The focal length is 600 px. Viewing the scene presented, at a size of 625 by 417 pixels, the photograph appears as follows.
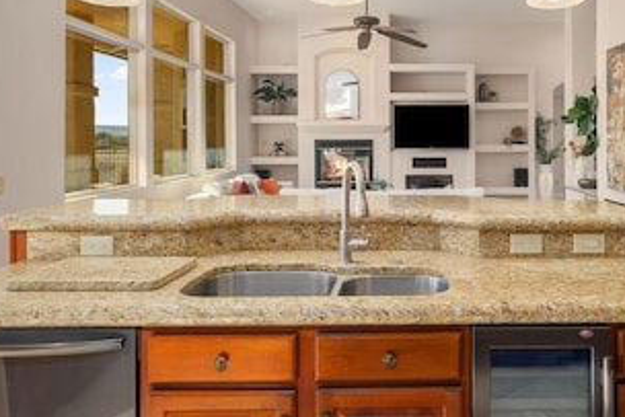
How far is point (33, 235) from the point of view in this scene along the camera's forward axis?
93.5 inches

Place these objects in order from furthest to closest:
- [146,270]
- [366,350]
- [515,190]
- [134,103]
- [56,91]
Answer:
[515,190] → [134,103] → [56,91] → [146,270] → [366,350]

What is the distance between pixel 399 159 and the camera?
8.91 metres

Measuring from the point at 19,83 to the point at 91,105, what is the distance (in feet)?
3.81

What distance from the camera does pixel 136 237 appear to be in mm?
2310

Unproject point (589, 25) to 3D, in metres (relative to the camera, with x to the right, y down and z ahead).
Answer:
(3.35, -2.22, 6.61)

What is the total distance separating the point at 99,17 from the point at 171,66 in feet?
4.99

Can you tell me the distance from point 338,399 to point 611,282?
863 millimetres

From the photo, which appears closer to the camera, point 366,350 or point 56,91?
point 366,350

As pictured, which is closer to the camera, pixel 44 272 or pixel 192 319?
pixel 192 319

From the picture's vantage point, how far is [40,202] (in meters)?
4.23

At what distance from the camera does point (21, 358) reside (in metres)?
1.69

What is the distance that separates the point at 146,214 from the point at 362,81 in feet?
23.0

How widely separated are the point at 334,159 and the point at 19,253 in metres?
6.86

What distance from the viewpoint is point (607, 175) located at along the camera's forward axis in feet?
14.2

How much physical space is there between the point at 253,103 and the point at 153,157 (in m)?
3.59

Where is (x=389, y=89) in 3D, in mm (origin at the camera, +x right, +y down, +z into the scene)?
(1201, -1829, 8876)

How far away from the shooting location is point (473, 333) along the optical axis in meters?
1.56

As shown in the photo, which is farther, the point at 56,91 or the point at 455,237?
the point at 56,91

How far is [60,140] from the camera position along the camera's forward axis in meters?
4.45

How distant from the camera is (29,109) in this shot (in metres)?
4.12

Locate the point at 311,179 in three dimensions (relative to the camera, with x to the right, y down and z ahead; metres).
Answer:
(0.04, -0.46, 9.17)

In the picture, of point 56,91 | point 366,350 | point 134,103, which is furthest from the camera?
point 134,103
